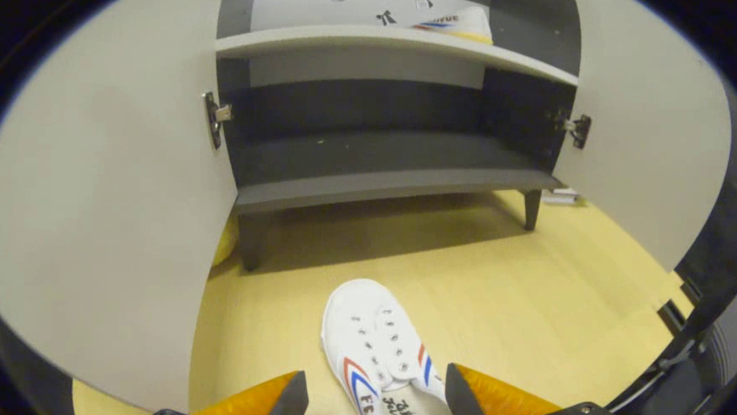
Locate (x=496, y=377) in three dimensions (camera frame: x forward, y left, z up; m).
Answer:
(0.191, -0.126, -0.183)

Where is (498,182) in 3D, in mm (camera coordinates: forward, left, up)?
(311, -162, 40)

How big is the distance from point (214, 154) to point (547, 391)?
1.381 ft

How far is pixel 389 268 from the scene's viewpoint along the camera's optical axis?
32.5 cm

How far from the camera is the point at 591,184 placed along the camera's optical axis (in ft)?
0.932

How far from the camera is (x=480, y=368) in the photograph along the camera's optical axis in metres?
0.201

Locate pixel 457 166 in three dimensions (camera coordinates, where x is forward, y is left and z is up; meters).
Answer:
(0.344, -0.117, 0.064)

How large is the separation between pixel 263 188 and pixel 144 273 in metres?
0.197

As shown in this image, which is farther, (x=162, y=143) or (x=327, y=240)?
(x=327, y=240)

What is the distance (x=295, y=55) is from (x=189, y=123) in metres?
0.346

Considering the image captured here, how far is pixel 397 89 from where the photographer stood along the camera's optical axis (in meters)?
0.486

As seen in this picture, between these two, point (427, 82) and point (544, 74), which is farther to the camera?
point (427, 82)

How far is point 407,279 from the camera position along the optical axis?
309 mm

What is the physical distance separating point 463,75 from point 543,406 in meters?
0.604

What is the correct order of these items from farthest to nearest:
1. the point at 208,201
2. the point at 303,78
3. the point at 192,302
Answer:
the point at 303,78
the point at 208,201
the point at 192,302

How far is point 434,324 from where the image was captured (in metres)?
0.251

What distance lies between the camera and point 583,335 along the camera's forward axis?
0.721ft

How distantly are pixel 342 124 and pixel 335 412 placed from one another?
51.2 cm

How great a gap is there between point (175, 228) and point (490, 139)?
544 mm

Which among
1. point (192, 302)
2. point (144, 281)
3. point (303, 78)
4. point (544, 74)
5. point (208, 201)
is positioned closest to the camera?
point (144, 281)

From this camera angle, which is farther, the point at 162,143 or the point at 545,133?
the point at 545,133

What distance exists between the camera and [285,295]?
279mm

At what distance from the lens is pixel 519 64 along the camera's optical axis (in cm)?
26.1
